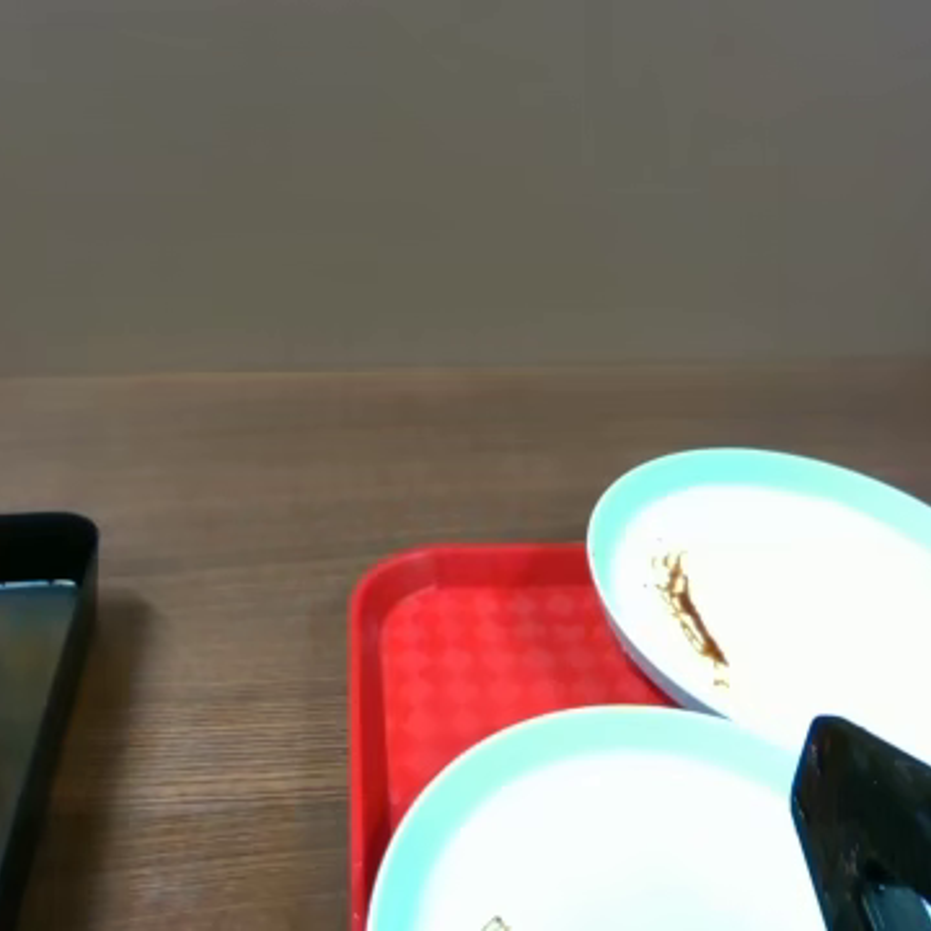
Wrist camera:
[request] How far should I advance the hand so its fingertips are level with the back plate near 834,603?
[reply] 23.9 cm along the approach axis.
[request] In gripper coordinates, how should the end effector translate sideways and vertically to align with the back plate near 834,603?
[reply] Shift 20.4 cm right and 14.7 cm down.
